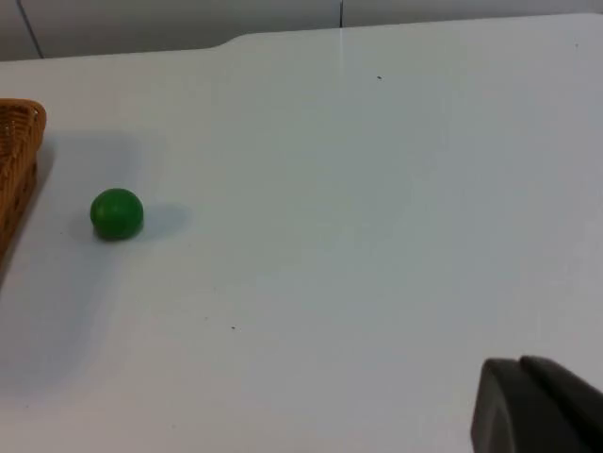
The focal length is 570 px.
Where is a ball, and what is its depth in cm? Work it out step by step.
Position in the image: (116, 212)
Opposite edges: (116, 188), (116, 241)
Size in the image = 241 - 188 = 53 px
Actual size ~ 4.7 cm
Distance = focal length * actual size / size in the image = 570 * 4.7 / 53 = 50.5 cm
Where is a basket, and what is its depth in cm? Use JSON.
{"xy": [20, 151], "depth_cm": 49.1}
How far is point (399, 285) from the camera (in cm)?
47.6
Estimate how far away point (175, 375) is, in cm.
42.6
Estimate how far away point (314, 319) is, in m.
0.456
